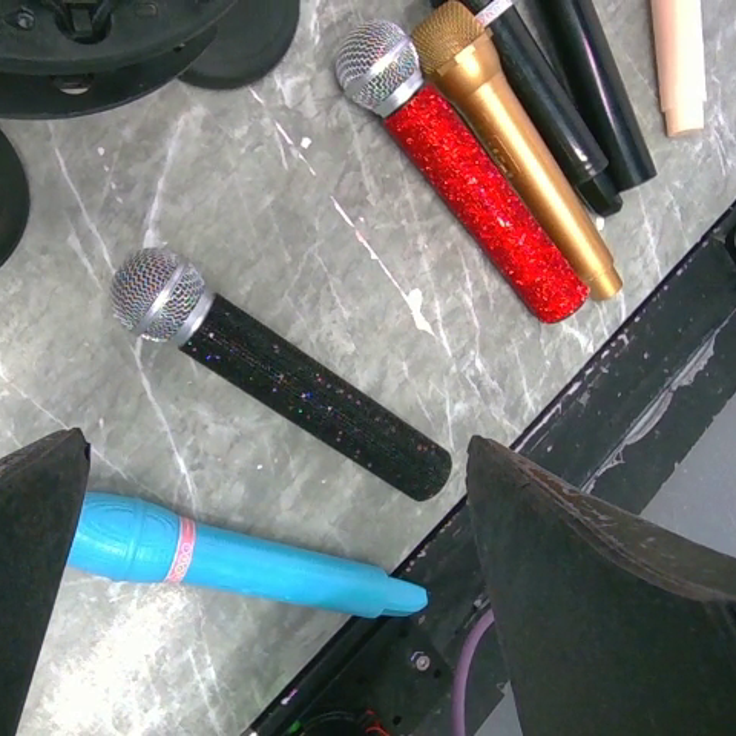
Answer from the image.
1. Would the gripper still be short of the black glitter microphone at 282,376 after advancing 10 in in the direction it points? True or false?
false
